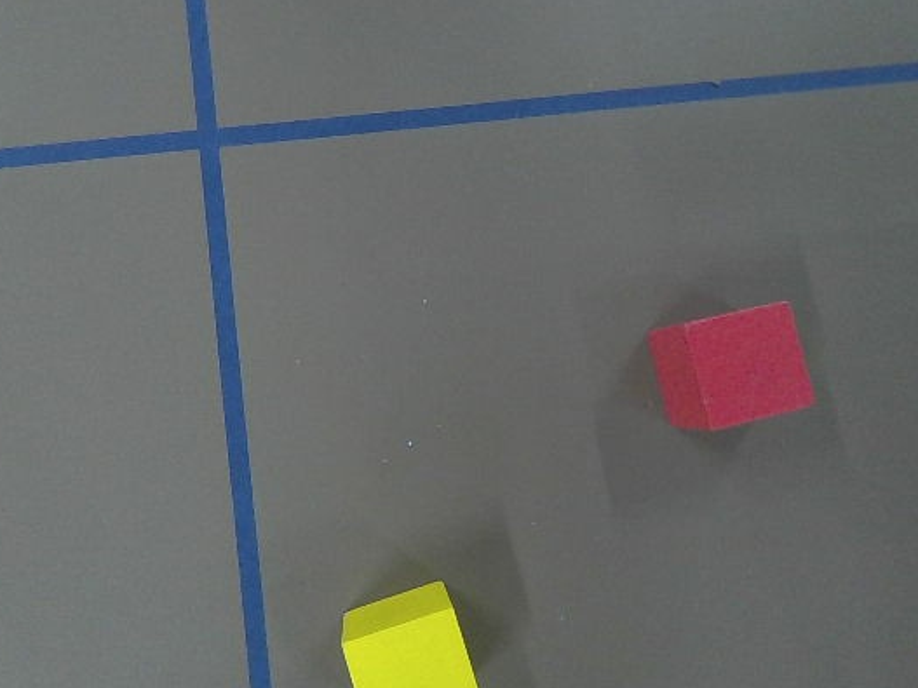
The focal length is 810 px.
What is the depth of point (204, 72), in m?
0.417
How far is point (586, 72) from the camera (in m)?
0.427
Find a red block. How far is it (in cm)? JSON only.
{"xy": [730, 368], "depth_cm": 36.5}
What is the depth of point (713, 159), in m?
0.426
